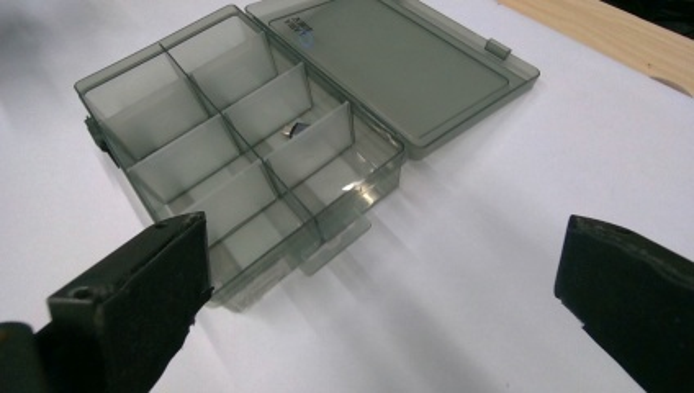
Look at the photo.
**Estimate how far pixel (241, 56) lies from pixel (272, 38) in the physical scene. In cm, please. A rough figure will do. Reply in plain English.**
Best guess: 3 centimetres.

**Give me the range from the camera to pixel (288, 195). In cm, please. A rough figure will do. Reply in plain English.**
21 centimetres from the camera.

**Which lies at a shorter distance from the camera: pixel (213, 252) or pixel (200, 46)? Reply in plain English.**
That would be pixel (213, 252).

